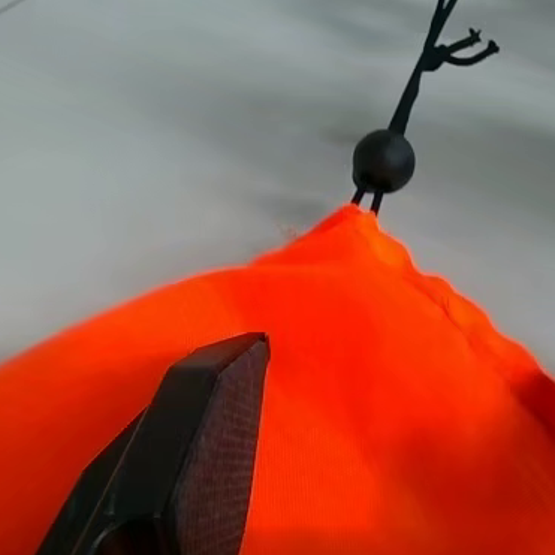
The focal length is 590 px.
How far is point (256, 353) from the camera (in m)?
0.092
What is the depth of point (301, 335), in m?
0.117
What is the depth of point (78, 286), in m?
0.138
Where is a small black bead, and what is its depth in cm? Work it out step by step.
Location: (385, 159)
Edges: (384, 129), (384, 192)
Size in the image = 192 - 129 = 63 px
Physical size: about 1.5 cm
Distance from the camera = focal length * physical size / size in the image = 590 * 1.5 / 63 = 14.0 cm
